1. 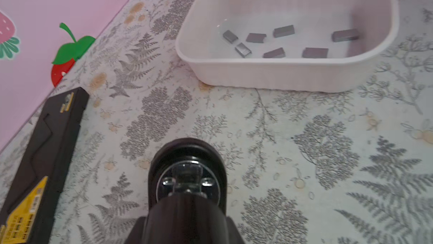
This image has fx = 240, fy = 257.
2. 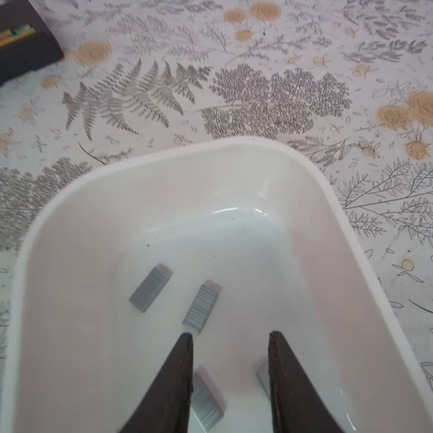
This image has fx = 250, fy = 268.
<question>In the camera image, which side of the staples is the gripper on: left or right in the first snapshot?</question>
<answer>Left</answer>
